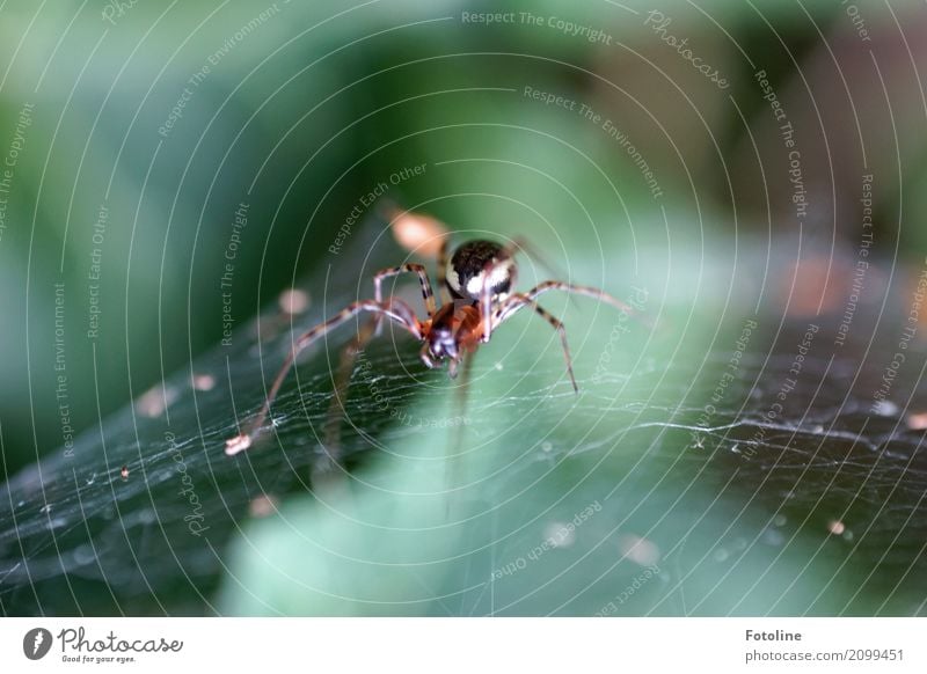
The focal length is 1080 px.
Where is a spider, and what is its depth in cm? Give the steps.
Position in the image: (445, 322)
Edges: (226, 444), (601, 291)
Size in pixels = √((601 - 226)² + (444 - 291)²) = 405 px
Actual size ≈ 1.3 cm
Distance = focal length × actual size / size in pixels = 1080 × 1.3 / 405 = 3.5 cm
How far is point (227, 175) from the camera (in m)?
0.033
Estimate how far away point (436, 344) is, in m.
0.033
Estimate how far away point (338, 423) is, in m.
0.032
